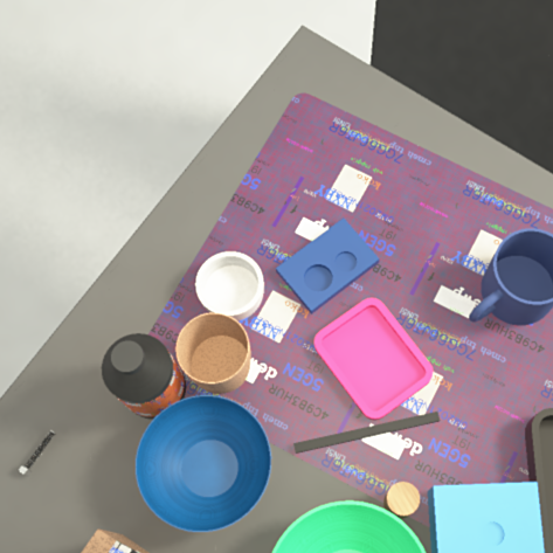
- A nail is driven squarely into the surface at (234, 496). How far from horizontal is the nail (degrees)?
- ~49°
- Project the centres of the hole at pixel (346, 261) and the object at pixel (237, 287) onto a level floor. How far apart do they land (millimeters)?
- ~132 millimetres
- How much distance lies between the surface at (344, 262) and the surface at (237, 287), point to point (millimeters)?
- ~123 millimetres
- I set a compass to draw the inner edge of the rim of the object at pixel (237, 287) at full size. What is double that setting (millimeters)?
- ~64 millimetres
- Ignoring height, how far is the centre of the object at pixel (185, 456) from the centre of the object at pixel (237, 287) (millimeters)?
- ~197 millimetres
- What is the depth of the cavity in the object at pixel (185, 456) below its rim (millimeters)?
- ~50 millimetres
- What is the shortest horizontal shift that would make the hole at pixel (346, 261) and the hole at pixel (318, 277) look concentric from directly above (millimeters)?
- ~37 millimetres
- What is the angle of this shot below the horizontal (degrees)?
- ~71°
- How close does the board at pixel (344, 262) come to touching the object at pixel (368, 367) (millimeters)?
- ~24 millimetres
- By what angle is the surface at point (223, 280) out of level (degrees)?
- ~0°
